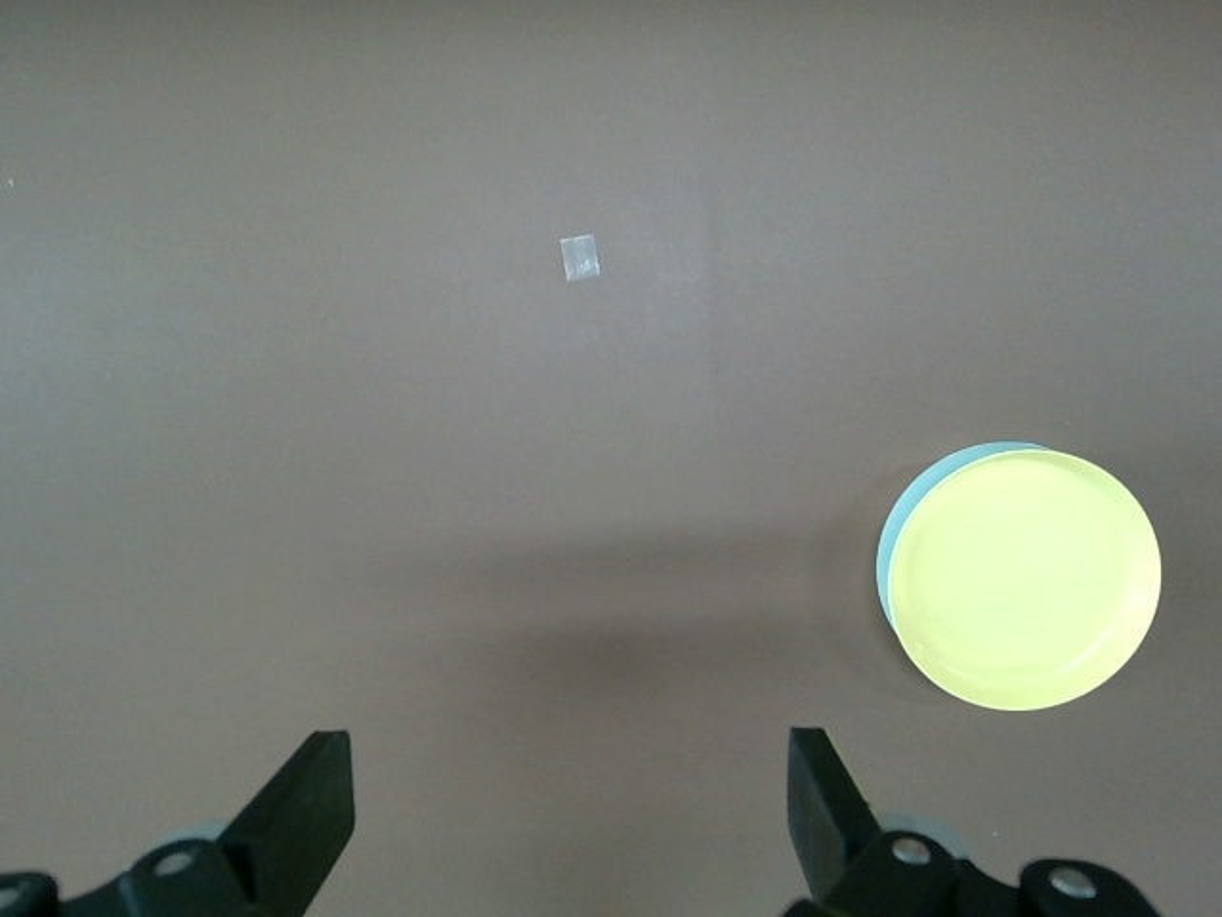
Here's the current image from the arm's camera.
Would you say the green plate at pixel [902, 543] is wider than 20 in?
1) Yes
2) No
2)
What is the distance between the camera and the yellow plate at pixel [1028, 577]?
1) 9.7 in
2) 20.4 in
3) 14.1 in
2)
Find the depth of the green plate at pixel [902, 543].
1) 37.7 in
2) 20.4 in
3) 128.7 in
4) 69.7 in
2)
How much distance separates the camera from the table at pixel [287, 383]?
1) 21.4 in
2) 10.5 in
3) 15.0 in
1)
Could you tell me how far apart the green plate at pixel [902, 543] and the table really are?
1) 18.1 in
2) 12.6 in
1)
